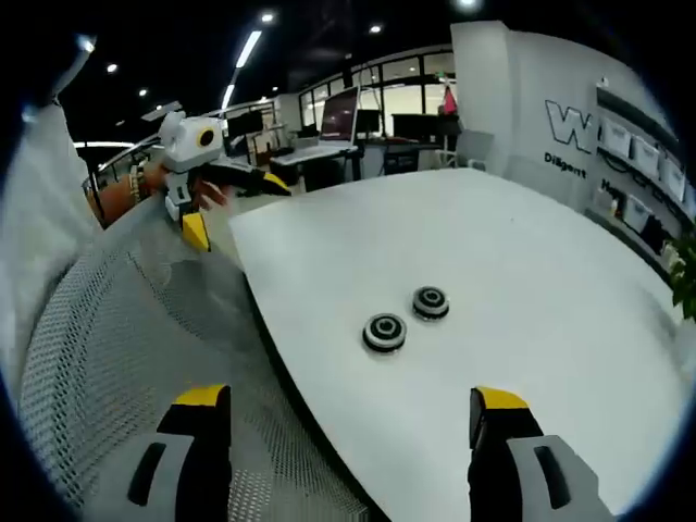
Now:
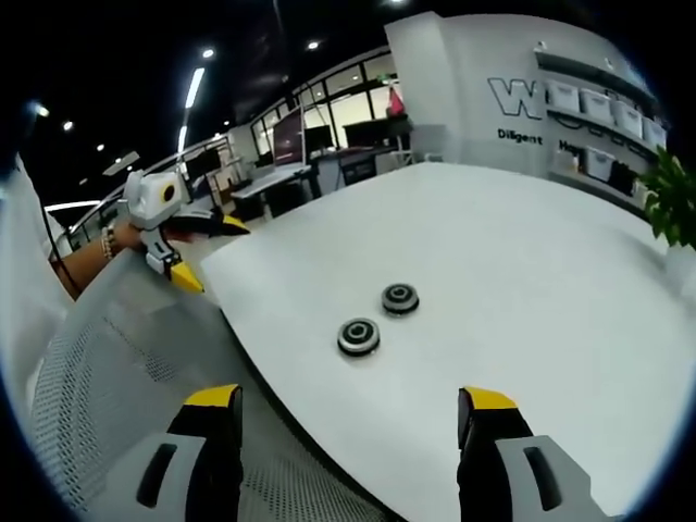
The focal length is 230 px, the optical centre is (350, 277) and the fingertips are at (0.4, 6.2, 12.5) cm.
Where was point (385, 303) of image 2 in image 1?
[416, 304]
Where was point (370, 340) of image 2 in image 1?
[396, 338]
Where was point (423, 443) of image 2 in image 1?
[434, 458]
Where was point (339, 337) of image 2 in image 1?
[366, 329]
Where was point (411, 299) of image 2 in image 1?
[442, 306]
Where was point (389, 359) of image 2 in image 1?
[412, 361]
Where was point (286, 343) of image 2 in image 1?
[309, 324]
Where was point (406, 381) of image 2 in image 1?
[424, 386]
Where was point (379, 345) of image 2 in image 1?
[404, 345]
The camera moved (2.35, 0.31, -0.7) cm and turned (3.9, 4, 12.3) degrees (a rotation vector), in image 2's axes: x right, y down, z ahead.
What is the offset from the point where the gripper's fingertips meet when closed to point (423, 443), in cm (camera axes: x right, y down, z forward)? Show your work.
In image 1: (434, 458)
Lens distortion: too large to triangulate
Depth ≈ 13.6 cm
Right of the camera ≈ 5.6 cm
Down from the camera ≈ 12.7 cm
Offset = (right, down, depth) - fingertips = (5.6, 12.7, 13.6) - (0.4, 6.2, 12.5) = (5.2, 6.5, 1.1) cm
If I closed now, would that point be between the fingertips? no
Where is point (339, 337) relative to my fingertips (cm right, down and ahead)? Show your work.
In image 1: (366, 329)
Lens distortion: small
Corrected for the turn = (366, 329) rotated by (-3.9, -4, -12.3) degrees = (363, 342)
Disparity in x = 363 - 339 = 24 px
Pixels from centre = 363 - 350 = 13 px
Depth = (focal length × move right - pixels from centre × move ahead) / disparity = (230 × 2.35 - 13 × (-0.7)) / 24 = (540.5 - (-9.1)) / 24 = 549.6 / 24 = 22.9 cm
Right of the camera ≈ -1.1 cm
Down from the camera ≈ 6.2 cm
Offset = (right, down, depth) - fingertips = (-1.1, 6.2, 22.9) - (0.4, 6.2, 12.5) = (-1.5, 0.0, 10.4) cm
If I closed now, would that point be between the fingertips? no
